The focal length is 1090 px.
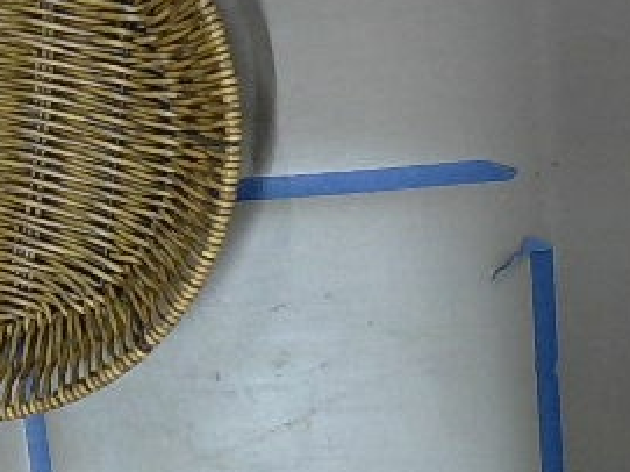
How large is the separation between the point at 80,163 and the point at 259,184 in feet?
0.255

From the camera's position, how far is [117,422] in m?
0.503

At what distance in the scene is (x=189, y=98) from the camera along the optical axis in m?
0.459

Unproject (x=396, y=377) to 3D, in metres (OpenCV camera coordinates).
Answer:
(0.036, 0.063, 0.483)

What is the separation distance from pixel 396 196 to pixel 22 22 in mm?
176

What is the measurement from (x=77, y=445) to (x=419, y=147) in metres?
0.208

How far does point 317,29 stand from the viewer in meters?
0.466

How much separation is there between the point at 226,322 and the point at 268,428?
0.053 m

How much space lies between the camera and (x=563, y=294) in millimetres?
468

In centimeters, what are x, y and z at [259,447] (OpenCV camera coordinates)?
(-2.5, 9.7, 49.6)

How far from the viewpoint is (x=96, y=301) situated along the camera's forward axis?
48.2cm

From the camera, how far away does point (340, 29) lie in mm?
464

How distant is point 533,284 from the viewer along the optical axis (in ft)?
1.538

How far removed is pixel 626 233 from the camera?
46.1 centimetres

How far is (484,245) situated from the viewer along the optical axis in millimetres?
469

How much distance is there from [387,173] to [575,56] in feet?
0.307

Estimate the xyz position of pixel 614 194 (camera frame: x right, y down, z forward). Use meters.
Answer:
(0.128, -0.018, 0.459)

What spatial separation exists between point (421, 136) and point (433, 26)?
0.046m

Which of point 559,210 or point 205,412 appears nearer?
point 559,210
